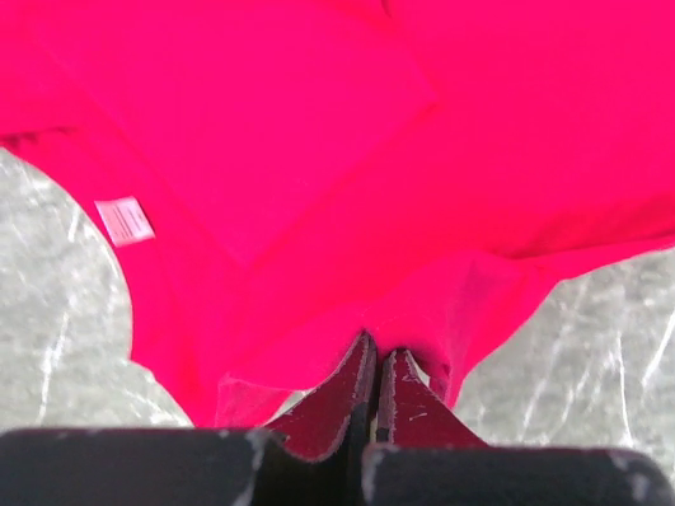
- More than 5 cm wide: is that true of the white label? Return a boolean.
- False
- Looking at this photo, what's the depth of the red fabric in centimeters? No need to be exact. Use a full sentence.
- The red fabric sits 31 cm from the camera.
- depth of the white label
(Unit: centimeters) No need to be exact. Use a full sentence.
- The camera sees the white label at a depth of 30 cm.
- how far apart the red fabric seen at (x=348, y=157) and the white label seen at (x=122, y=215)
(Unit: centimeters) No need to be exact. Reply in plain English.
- Straight-line distance, the red fabric seen at (x=348, y=157) to the white label seen at (x=122, y=215): 14 cm.
